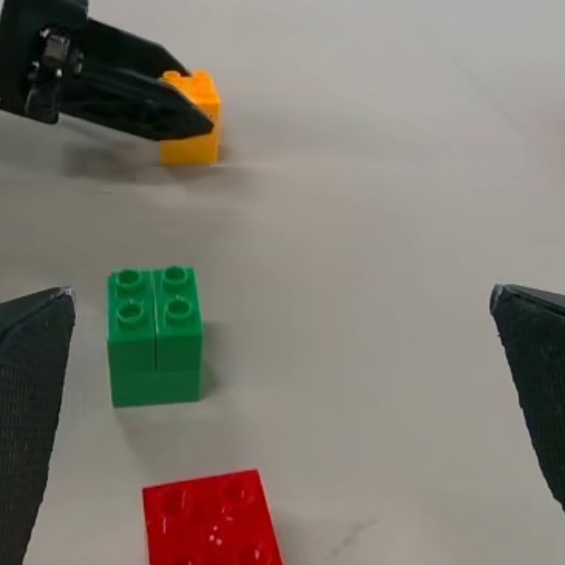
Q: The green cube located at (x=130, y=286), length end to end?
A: Around 0.035 meters.
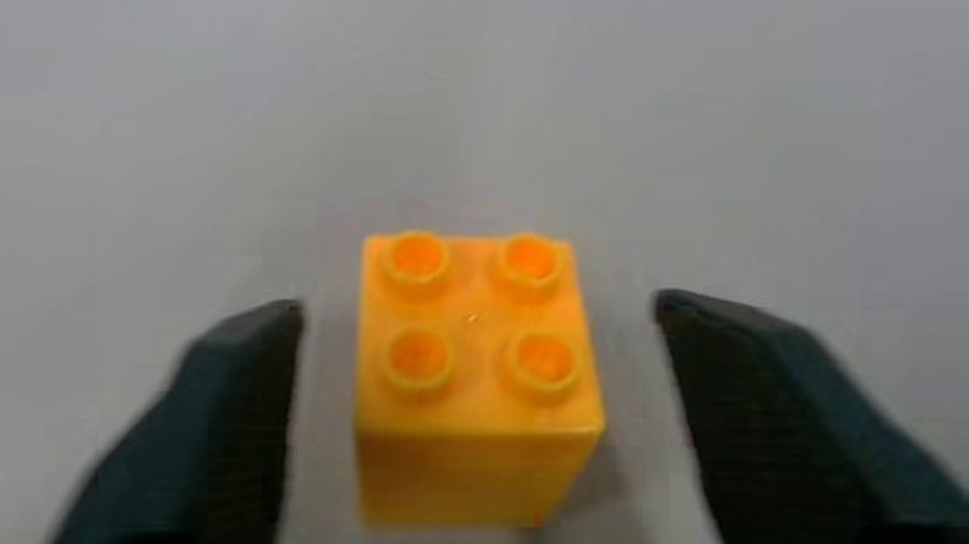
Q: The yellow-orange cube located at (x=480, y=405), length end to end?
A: Around 0.046 meters.
